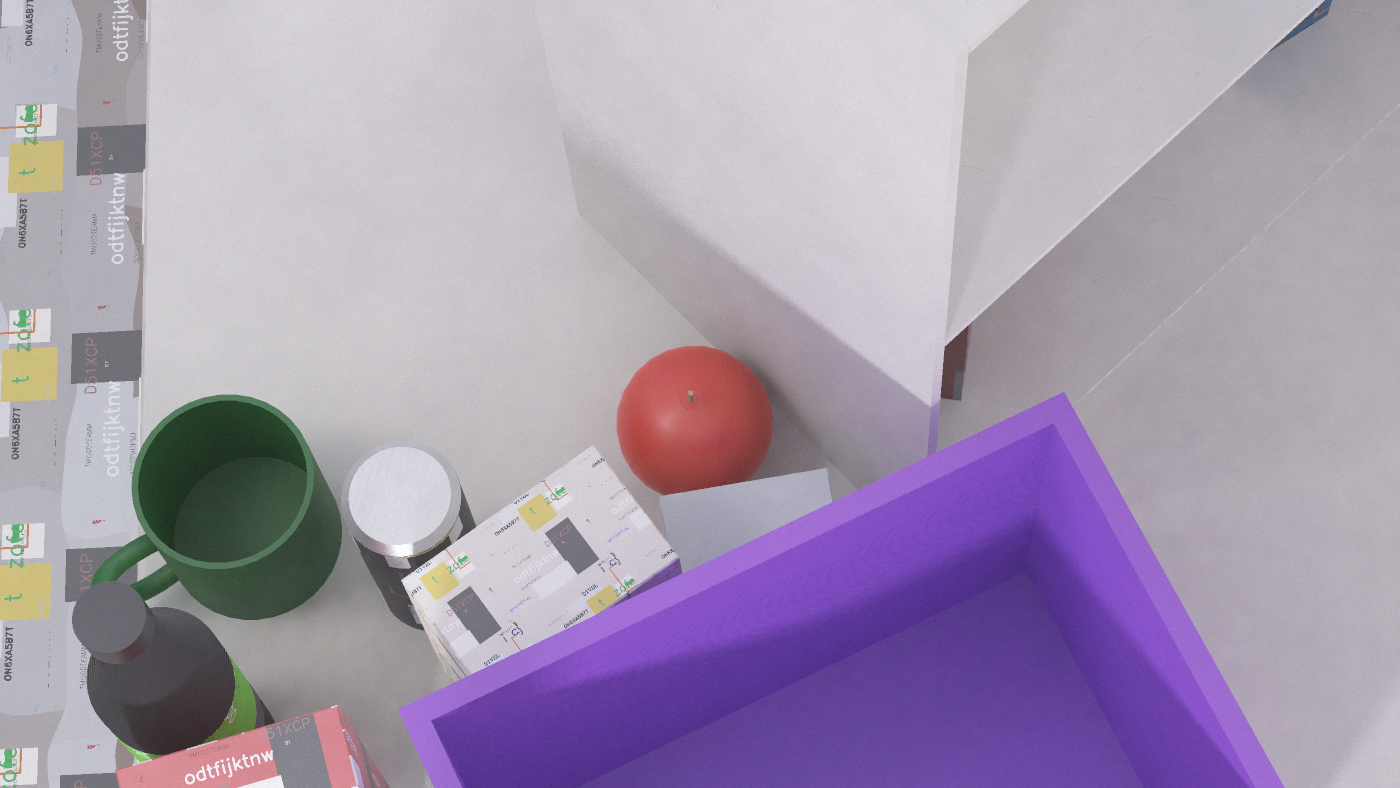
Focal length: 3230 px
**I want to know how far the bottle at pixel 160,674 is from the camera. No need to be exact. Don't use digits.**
One hundred thirty-four centimetres.

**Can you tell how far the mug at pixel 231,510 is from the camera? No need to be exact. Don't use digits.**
One hundred fifty-five centimetres.

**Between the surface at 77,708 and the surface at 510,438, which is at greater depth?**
The surface at 77,708.

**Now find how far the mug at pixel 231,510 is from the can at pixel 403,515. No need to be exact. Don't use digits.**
Seventeen centimetres.

